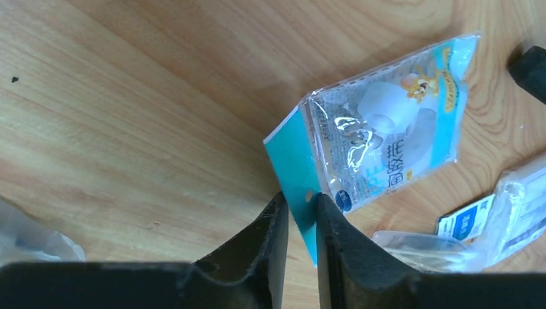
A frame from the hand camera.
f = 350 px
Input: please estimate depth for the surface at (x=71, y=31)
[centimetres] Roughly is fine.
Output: 9 centimetres.
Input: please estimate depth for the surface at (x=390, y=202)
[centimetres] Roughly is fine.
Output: 19 centimetres.
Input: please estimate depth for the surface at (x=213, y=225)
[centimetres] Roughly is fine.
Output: 14 centimetres.
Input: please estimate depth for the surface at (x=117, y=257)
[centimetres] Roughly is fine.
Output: 13 centimetres.
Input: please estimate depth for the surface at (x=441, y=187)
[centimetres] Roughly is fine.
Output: 21 centimetres.
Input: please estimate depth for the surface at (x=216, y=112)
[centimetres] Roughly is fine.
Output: 12 centimetres.
